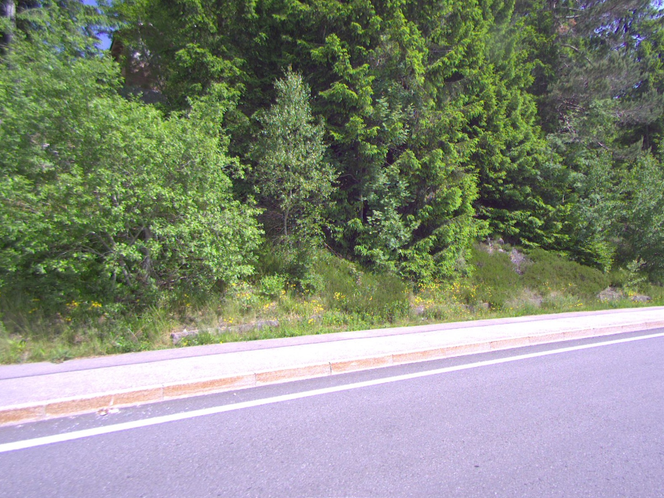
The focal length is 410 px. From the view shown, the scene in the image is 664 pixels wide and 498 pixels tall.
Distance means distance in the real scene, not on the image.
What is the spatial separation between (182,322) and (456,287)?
7.96 meters

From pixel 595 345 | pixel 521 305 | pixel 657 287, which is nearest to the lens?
pixel 595 345

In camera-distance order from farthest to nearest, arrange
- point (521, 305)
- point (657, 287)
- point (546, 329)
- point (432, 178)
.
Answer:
point (657, 287) > point (432, 178) > point (521, 305) > point (546, 329)

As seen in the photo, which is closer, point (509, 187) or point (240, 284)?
point (240, 284)

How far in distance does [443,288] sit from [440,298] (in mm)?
553

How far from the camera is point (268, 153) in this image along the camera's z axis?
32.1 ft

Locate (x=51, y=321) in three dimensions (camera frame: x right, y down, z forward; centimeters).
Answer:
(-460, 115, 683)

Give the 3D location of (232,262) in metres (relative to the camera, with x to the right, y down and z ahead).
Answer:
(-2.23, 0.30, 9.26)

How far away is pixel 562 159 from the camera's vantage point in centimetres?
2019

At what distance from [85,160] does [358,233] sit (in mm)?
7070

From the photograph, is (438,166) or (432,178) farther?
(438,166)

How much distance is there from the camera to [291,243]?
11.8 meters

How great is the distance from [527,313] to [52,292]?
34.4ft

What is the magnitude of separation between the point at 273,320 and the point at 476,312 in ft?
17.6

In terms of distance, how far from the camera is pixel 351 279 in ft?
35.6

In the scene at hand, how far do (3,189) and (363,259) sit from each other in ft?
27.0

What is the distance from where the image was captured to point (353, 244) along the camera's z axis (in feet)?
38.0

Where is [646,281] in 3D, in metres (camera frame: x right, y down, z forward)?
(12.85, 1.28, 16.60)

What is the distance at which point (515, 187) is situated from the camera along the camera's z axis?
16769 mm

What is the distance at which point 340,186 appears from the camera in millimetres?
12606

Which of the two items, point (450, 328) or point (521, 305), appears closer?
point (450, 328)

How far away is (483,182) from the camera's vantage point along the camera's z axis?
1595cm

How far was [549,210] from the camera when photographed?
16.7m
